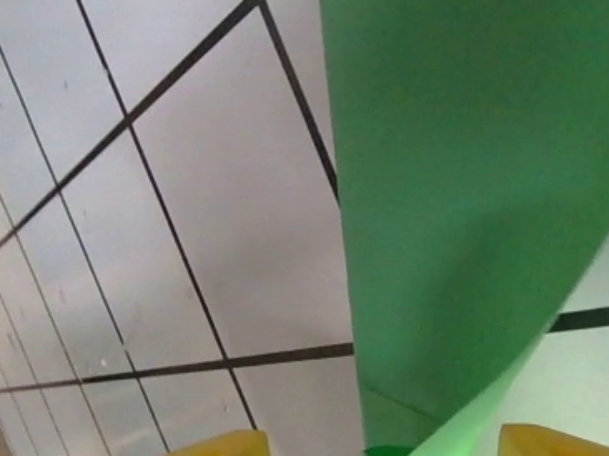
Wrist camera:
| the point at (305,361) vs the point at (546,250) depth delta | 0.085 m |
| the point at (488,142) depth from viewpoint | 0.133 m |
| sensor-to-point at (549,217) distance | 0.128 m |
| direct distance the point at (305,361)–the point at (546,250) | 0.105 m |
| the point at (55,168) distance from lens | 0.331 m |
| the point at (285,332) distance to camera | 0.219 m |
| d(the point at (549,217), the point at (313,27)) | 0.075 m |
